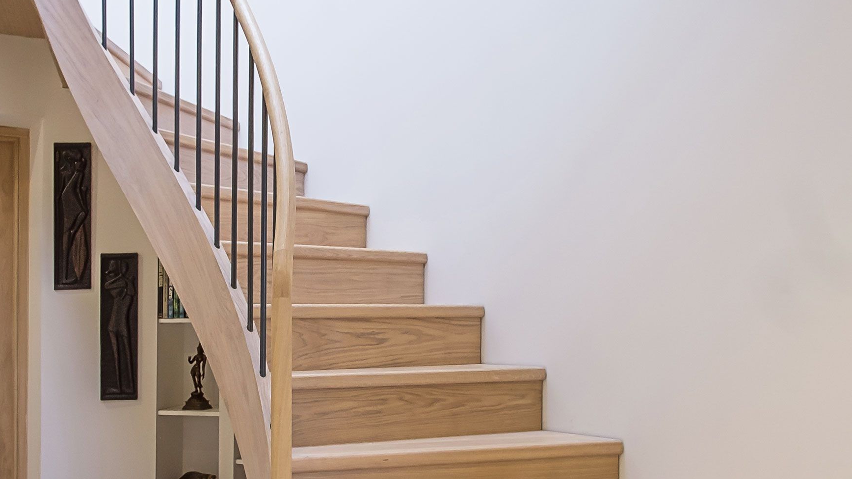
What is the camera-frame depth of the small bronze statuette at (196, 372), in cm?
416.8
